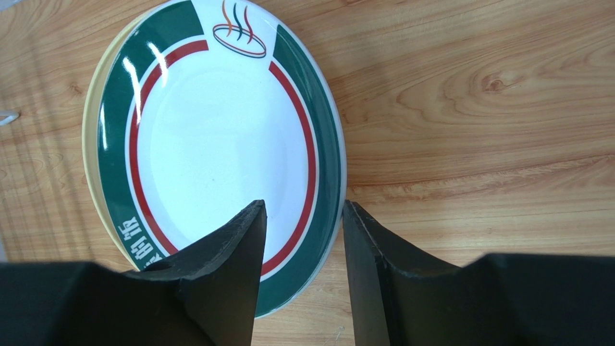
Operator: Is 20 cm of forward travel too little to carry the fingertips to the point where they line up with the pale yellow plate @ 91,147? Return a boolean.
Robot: False
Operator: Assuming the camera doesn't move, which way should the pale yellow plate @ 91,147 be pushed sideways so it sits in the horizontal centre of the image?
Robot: Right
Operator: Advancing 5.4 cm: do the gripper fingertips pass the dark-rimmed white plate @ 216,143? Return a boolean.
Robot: False
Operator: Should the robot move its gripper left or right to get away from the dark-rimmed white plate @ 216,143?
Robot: Right
